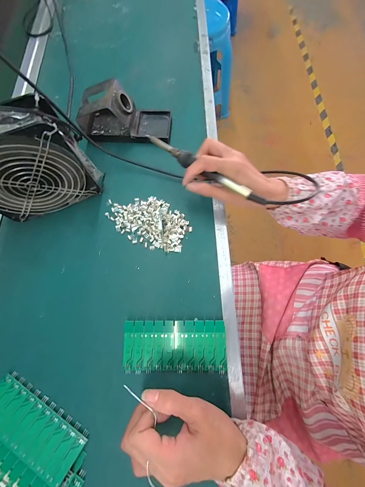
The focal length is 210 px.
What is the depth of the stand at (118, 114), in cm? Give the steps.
Opposite edges: (76, 117), (172, 119)
Real size: about 17.5 cm
Size in the image = sqrt((172 - 76)^2 + (119 - 117)^2) = 96 px
Distance from the camera = focal length * real size / size in the image = 210 * 17.5 / 96 = 38.3 cm
